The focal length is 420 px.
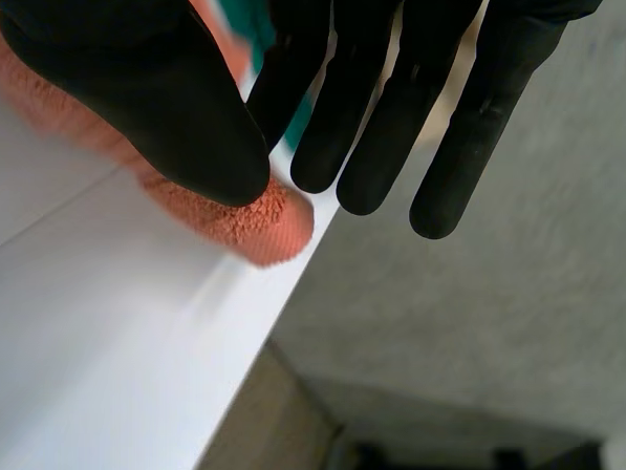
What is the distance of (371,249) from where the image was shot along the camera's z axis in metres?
0.91

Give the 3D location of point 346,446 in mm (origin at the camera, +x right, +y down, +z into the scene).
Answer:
(120, 757, 1493)

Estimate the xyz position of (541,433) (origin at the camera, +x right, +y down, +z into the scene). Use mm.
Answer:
(590, 513, 1075)

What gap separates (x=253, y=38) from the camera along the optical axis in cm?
27.4

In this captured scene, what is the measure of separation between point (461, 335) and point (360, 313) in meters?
0.24

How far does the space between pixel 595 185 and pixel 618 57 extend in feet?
0.65

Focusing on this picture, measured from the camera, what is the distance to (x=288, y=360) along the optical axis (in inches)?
50.89

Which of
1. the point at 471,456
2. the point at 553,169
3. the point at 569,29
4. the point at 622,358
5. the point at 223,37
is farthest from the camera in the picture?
the point at 471,456

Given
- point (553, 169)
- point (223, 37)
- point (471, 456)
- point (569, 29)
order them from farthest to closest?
1. point (471, 456)
2. point (553, 169)
3. point (569, 29)
4. point (223, 37)

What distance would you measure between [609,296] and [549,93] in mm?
415

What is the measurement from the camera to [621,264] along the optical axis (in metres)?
0.73

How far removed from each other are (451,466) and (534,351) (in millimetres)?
630

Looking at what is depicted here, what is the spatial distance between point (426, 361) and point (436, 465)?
531 millimetres

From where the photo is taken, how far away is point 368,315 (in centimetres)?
104.2

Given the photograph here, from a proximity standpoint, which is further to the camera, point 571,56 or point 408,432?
point 408,432

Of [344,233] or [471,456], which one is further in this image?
[471,456]

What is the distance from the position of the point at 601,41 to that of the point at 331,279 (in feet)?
2.24

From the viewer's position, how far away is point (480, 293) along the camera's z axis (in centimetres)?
87.7

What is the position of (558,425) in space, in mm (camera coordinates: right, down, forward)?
(608, 472, 1033)

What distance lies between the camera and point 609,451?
3.327 ft

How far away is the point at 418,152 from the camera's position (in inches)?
29.11

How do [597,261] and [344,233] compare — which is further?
[344,233]

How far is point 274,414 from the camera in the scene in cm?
126.7
